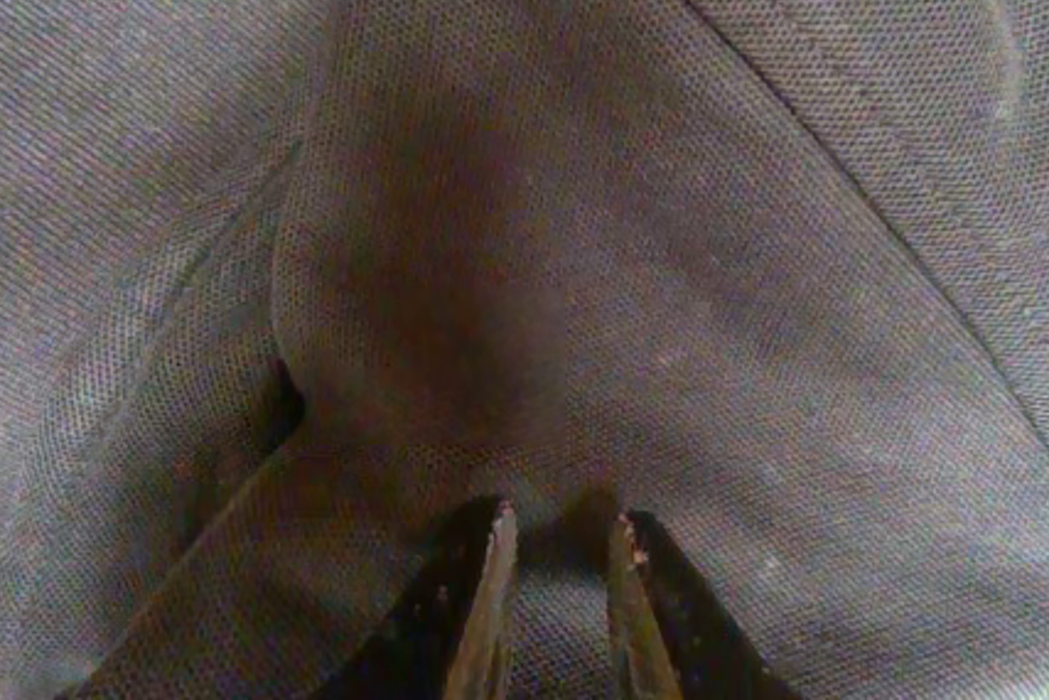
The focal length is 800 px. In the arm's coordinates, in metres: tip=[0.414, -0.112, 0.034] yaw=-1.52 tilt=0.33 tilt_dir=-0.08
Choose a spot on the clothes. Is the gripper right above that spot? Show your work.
Clothes: pixel (590, 185)
Going straight down, the gripper lands at: (557, 502)
Gap right in the picture ≈ 0.004 m
Gap up in the picture ≈ 0.042 m
Picture right, in the arm's axes = (cos(yaw), sin(yaw)) = (cos(-1.52), sin(-1.52)) = (0.051, -0.999)
Picture up, in the arm's axes = (-sin(yaw), cos(yaw)) = (0.999, 0.051)
Move = gap right × picture right + gap up × picture up = 0.004 × (0.051, -0.999) + 0.042 × (0.999, 0.051) = (0.042, -0.002) m
Goal = tip + move = (0.414, -0.112) + (0.042, -0.002) = (0.456, -0.114) m
Distance to move = √(0.042² + (-0.002)²) = 0.042 m
Lined up (within 0.02 m)? 0.042 ≥ 0.02, so no
